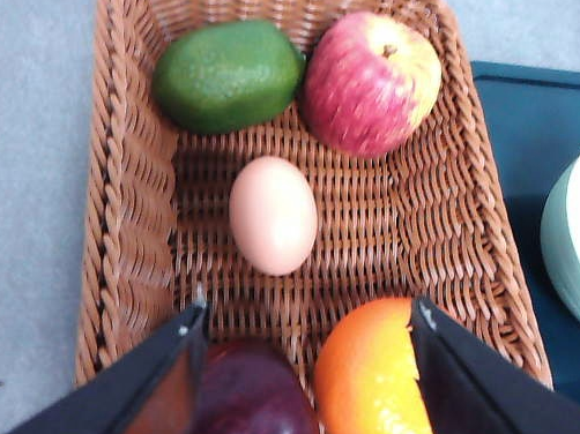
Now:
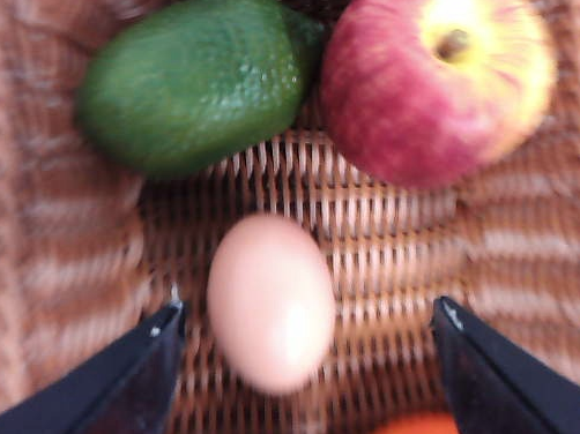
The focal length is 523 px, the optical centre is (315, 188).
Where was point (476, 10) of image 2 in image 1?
[400, 36]
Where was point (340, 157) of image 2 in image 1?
[312, 147]
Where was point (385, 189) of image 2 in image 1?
[343, 171]
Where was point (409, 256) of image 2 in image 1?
[361, 216]
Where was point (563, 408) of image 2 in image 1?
on the gripper
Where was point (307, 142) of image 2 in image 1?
[290, 136]
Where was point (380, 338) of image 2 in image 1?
[343, 272]
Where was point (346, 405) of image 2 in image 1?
[319, 320]
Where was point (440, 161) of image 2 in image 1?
[386, 110]
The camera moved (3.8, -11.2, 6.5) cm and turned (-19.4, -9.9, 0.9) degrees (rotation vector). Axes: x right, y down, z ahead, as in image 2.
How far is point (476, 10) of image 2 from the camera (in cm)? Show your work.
Same point in image 1: (400, 36)
Lens distortion: small
With the camera's turn undone = (400, 36) rotated by (19.4, 9.9, -0.9) degrees = (518, -204)
Parallax in y = -204 - 10 = -214 px
Pixels from centre = -204 - 188 = -392 px
Depth = (focal length * move down - pixels from centre * move ahead) / parallax = (523 * (-11.2) - (-392) * 6.5) / (-214) = (-5857.6 - (-2548)) / (-214) = -3309.6 / (-214) = 15.5 cm
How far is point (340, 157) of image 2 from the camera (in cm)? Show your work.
Same point in image 1: (312, 147)
Lens distortion: small
With the camera's turn undone = (312, 147) rotated by (19.4, 9.9, -0.9) degrees = (406, -47)
Parallax in y = -47 - 157 = -204 px
Pixels from centre = -47 - 188 = -235 px
Depth = (focal length * move down - pixels from centre * move ahead) / parallax = (523 * (-11.2) - (-235) * 6.5) / (-204) = (-5857.6 - (-1527.5)) / (-204) = -4330.1 / (-204) = 21.2 cm
